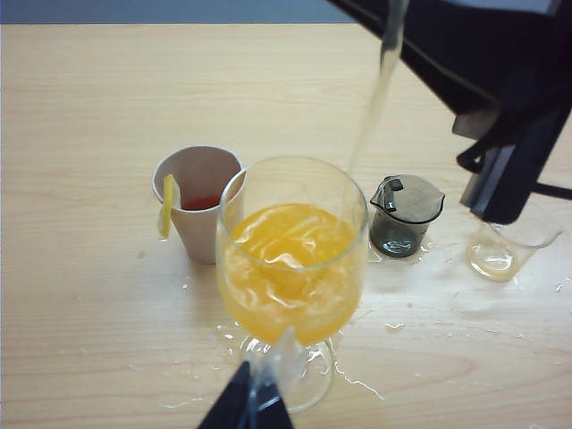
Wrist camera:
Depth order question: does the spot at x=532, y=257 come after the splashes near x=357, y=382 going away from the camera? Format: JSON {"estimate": true}
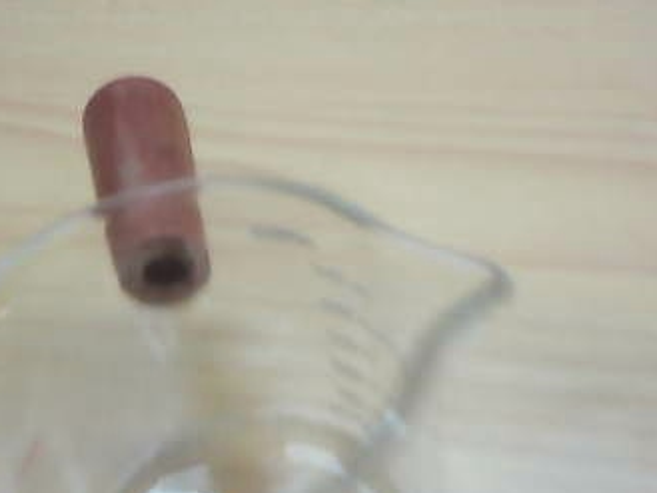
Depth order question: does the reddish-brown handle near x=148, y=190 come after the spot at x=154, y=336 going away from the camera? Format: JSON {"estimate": false}
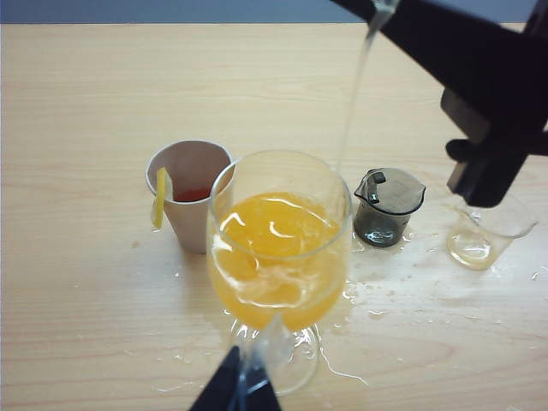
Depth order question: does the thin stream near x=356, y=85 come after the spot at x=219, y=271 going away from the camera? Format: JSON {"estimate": true}
